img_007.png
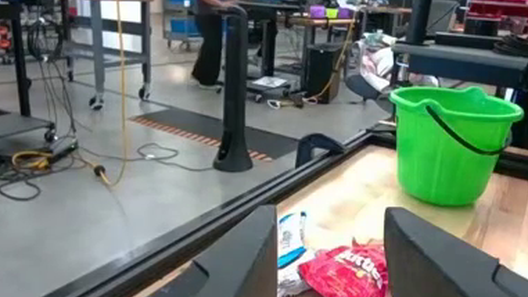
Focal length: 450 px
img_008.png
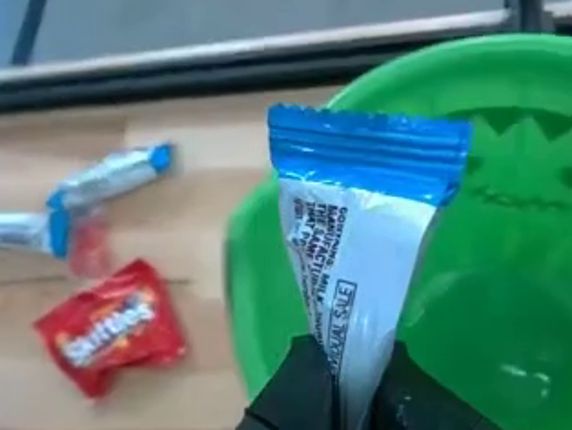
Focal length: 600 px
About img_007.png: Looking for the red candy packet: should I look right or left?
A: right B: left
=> A: right
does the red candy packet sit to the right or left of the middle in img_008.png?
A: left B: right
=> A: left
